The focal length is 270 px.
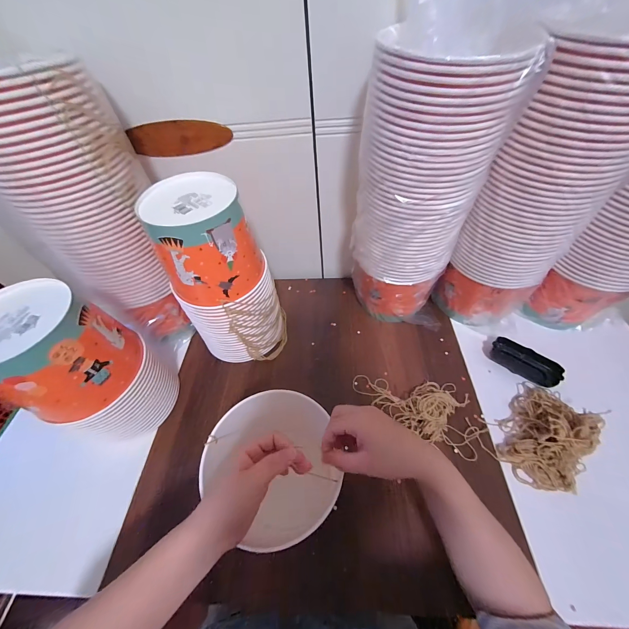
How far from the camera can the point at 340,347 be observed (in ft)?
1.860

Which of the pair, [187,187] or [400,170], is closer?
[400,170]

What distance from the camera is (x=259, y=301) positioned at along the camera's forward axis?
465 millimetres

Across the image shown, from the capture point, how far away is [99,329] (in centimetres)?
36.0

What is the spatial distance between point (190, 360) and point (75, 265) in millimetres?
252

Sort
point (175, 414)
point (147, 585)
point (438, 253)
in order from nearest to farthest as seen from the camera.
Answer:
1. point (147, 585)
2. point (438, 253)
3. point (175, 414)

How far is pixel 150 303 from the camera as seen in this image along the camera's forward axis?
19.24 inches

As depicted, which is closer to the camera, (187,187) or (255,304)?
(187,187)

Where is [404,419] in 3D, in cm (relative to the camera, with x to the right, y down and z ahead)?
(15.2, 17.8, 46.1)

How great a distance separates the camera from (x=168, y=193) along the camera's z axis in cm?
38.3

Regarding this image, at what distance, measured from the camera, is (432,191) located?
0.335 metres

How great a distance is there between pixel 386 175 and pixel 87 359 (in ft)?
1.458

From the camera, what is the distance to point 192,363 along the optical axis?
0.562 metres

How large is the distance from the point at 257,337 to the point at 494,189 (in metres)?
0.438

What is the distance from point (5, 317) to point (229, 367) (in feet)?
1.040

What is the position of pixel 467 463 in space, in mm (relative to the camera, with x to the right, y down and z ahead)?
(233, 228, 416)

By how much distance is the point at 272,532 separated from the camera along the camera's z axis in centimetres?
38.1

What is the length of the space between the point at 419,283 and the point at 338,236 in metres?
0.217

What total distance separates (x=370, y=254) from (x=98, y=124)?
16.06 inches

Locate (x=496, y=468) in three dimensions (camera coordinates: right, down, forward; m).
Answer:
(0.279, 0.235, 0.416)

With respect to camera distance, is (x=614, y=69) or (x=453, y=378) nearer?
(x=614, y=69)

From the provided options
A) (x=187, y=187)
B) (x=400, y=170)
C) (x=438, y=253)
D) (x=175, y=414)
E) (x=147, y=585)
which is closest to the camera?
(x=147, y=585)

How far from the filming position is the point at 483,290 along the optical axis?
0.478 meters
